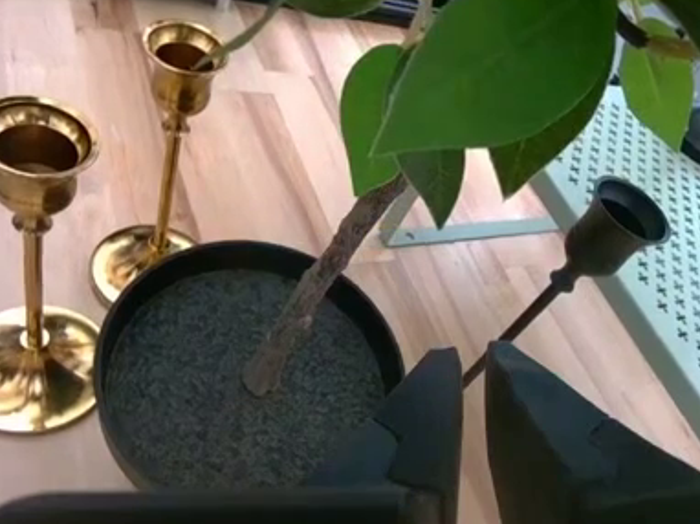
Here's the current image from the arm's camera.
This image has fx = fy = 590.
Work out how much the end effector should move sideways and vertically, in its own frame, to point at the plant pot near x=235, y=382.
8.5 cm to the left / 7.3 cm down

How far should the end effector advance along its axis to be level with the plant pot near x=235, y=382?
11.2 cm

